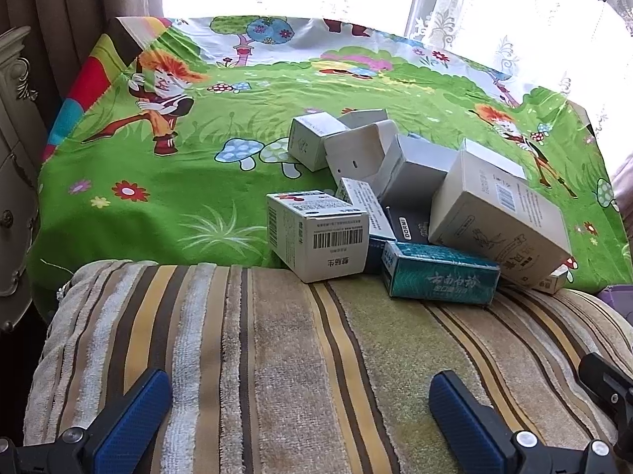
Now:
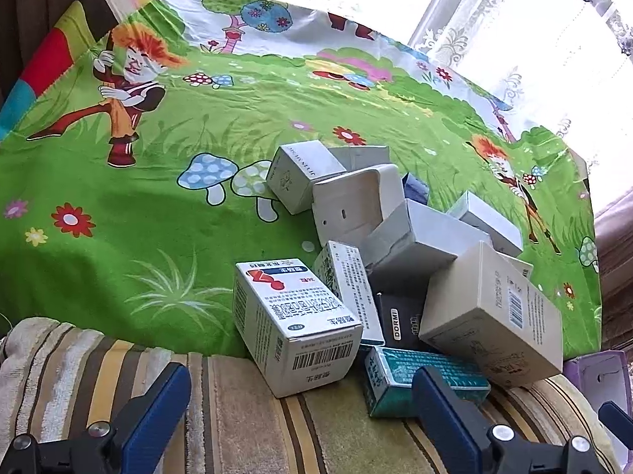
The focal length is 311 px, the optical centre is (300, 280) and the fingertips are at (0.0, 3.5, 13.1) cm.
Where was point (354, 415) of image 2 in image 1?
[375, 295]
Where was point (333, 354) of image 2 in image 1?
[347, 237]
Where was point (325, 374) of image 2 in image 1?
[344, 259]
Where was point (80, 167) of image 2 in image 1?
[131, 158]
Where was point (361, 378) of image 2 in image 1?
[381, 275]
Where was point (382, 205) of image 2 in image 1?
[384, 150]
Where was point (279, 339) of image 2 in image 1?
[300, 222]
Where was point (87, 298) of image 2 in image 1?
[144, 244]
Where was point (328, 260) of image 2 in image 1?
[343, 191]
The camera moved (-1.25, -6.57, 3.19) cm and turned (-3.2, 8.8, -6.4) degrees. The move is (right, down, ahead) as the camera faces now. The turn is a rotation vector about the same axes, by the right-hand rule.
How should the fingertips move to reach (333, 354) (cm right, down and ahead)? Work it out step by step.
Match in image 1: (347, 237)
Lens distortion: small
With the camera's turn undone = (347, 237) rotated by (3.2, -8.8, 6.4) degrees = (305, 223)
Shift in y = 223 - 354 = -131 px
Pixels from centre = 223 - 280 = -57 px
Depth = (focal length * move down - pixels from centre * move ahead) / shift = (311 * (-6.57) - (-57) * 3.19) / (-131) = (-2043.27 - (-181.83)) / (-131) = -1861.44 / (-131) = 14.2 cm
Right of the camera: about 1.6 cm
Down from the camera: about 3.5 cm
Offset = (right, down, depth) - fingertips = (1.6, 3.5, 14.2) - (0.0, 3.5, 13.1) = (1.6, 0.0, 1.1) cm
Between the fingers? maybe
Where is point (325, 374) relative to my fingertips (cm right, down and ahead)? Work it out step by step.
Match in image 1: (344, 259)
Lens distortion: small
With the camera's turn undone = (344, 259) rotated by (3.2, -8.8, 6.4) degrees = (299, 244)
Shift in y = 244 - 374 = -130 px
Pixels from centre = 244 - 280 = -36 px
Depth = (focal length * move down - pixels from centre * move ahead) / shift = (311 * (-6.57) - (-36) * 3.19) / (-130) = (-2043.27 - (-114.84)) / (-130) = -1928.43 / (-130) = 14.8 cm
Right of the camera = (x - centre x) * depth / focal length = (325 - 300) * 14.8 / 311 = 1.2 cm
Down from the camera = (y - centre y) * depth / focal length = (374 - 280) * 14.8 / 311 = 4.5 cm
Offset = (right, down, depth) - fingertips = (1.2, 4.5, 14.8) - (0.0, 3.5, 13.1) = (1.2, 1.0, 1.7) cm
Between the fingers? maybe
